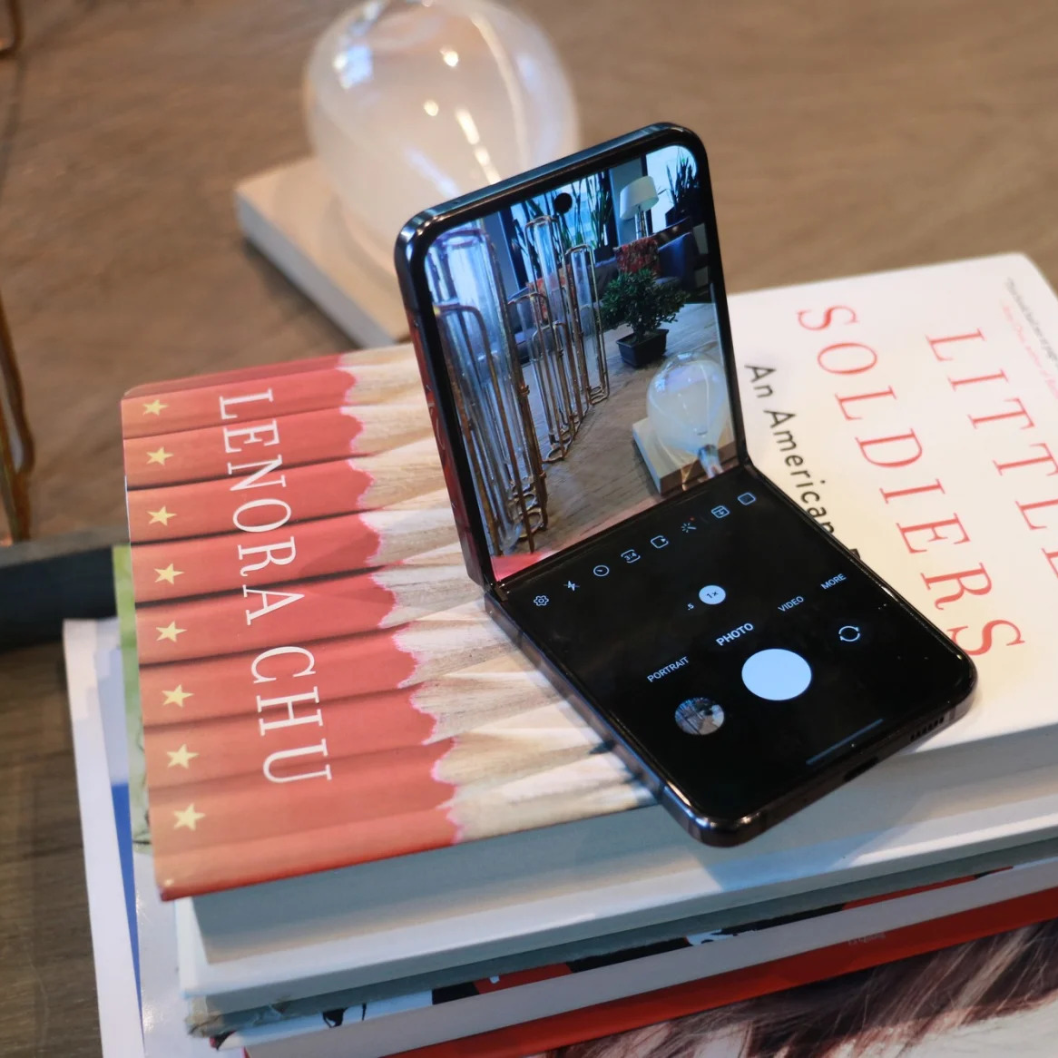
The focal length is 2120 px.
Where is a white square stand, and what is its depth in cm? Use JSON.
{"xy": [320, 251], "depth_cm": 68.7}
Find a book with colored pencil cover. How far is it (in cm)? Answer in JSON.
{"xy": [447, 709], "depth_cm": 46.6}
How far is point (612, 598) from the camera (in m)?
0.49
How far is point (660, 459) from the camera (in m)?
0.51
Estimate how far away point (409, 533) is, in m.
0.51
